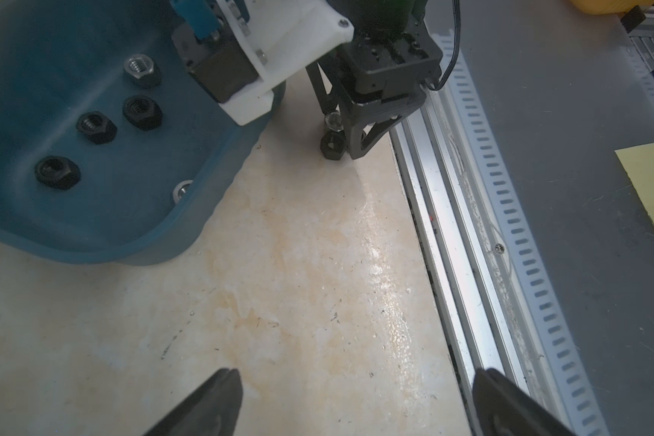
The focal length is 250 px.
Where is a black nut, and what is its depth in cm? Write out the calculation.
Position in the image: (141, 110)
Endpoints: (134, 125), (151, 99)
Size in pixels = √((151 − 134)² + (125 − 99)²) = 31 px
True size ≈ 2.6 cm
Distance from the camera = focal length × true size ÷ size in pixels = 250 × 2.6 ÷ 31 = 21.0 cm
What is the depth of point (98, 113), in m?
0.20
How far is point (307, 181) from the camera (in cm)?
24.1
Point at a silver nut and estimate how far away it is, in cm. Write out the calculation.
Position in the image: (141, 67)
Endpoints: (132, 80), (154, 61)
Size in pixels = √((154 − 132)² + (80 − 61)²) = 29 px
True size ≈ 2.5 cm
Distance from the camera = focal length × true size ÷ size in pixels = 250 × 2.5 ÷ 29 = 21.6 cm
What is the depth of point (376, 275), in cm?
23.0
